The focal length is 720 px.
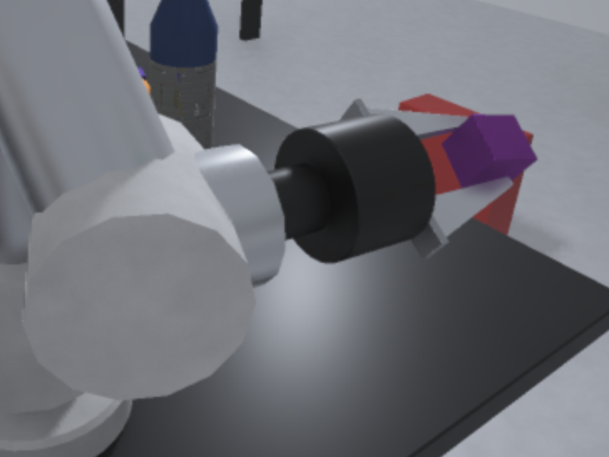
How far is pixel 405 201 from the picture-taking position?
1.411 ft

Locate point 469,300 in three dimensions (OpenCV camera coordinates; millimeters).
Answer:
(151, 65, 716)

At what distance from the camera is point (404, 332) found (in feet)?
2.180

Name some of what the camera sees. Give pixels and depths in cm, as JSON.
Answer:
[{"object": "cube", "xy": [489, 149], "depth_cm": 50.1}, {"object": "bottle", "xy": [184, 41], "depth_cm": 74.0}]

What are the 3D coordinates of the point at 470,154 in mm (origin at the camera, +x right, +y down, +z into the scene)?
(113, -52, 516)

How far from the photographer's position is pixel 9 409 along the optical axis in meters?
0.459

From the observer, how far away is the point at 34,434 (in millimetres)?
472

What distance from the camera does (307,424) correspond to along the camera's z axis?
0.560 m

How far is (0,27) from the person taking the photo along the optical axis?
1.030 ft

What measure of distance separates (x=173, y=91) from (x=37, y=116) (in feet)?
1.505

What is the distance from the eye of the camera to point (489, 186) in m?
0.506

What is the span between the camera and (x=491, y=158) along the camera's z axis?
1.642 ft
